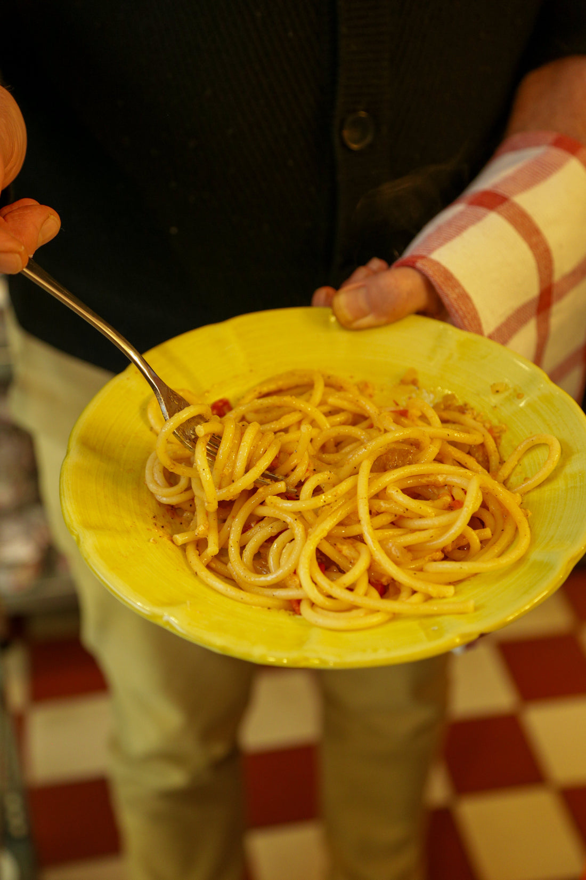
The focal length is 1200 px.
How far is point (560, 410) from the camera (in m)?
0.521
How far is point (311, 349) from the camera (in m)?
0.557
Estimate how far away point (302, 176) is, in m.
0.525
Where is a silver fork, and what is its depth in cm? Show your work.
Position in the image: (139, 361)
Edges: (28, 261), (265, 483)
Apparent size = √((265 − 28)² + (483 − 261)²) = 325 px
Actual size ≈ 13.9 cm
Distance from the camera = focal length × actual size / apparent size = 1200 × 13.9 / 325 = 51.3 cm
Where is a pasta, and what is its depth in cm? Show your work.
Position in the image: (343, 497)
Edges: (146, 480), (526, 515)
Apparent size = √((526 − 146)² + (515 − 480)²) = 382 px
Actual size ≈ 17.3 cm
Distance from the camera = focal length × actual size / apparent size = 1200 × 17.3 / 382 = 54.3 cm
